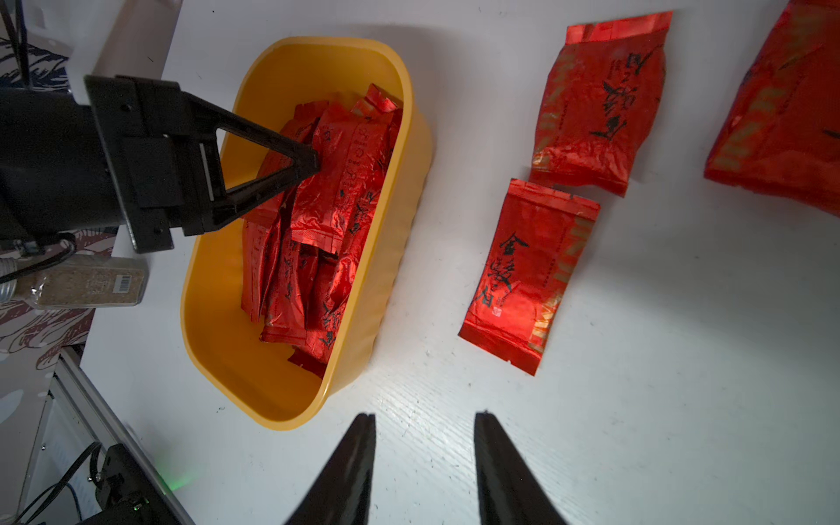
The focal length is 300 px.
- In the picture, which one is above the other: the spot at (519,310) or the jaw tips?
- The spot at (519,310) appears above the jaw tips in the picture.
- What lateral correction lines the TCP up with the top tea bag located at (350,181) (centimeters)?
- For the top tea bag located at (350,181): 5.1 centimeters to the left.
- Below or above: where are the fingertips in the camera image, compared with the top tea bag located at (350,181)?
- In the camera image, the fingertips are below the top tea bag located at (350,181).
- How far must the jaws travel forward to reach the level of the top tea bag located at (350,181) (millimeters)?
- Close to 142 millimeters.
